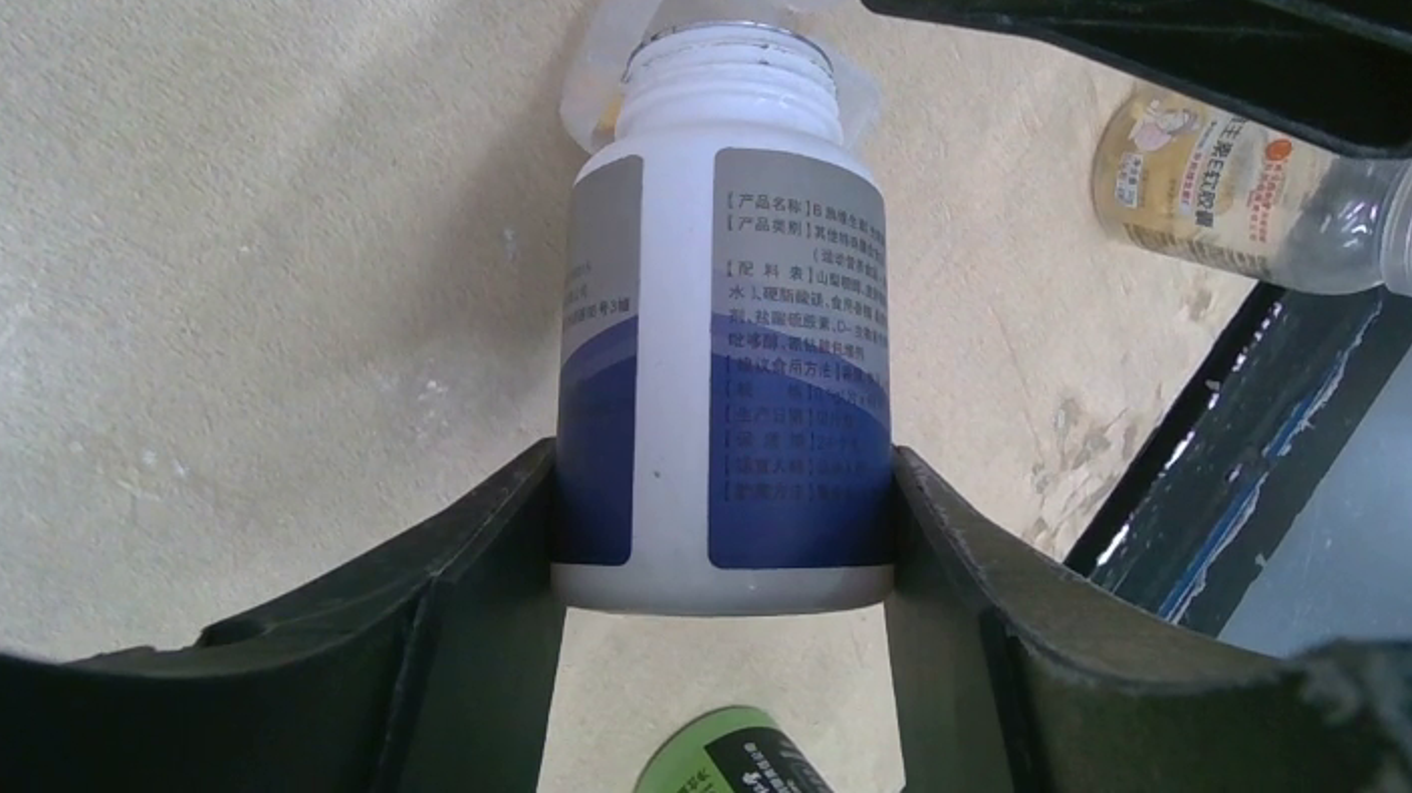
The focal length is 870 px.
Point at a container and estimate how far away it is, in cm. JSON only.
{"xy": [1220, 191], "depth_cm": 23.1}
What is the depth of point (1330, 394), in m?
0.383
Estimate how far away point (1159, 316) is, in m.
0.308
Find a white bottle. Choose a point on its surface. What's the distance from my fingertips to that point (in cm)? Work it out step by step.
Where the fingertips would meet: at (729, 458), depth: about 14.8 cm
White bottle: at (722, 462), depth: about 10.8 cm
Ahead = object depth - fingertip depth = 10.8 - 14.8 = -4.0 cm
Right of the fingertips: about 0.1 cm
Down from the fingertips: about -0.6 cm
Straight-line distance = sqrt(ahead^2 + right^2 + down^2) = sqrt((-4.0)^2 + 0.1^2 + (-0.6)^2) = 4.0 cm
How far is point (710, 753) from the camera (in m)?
0.231
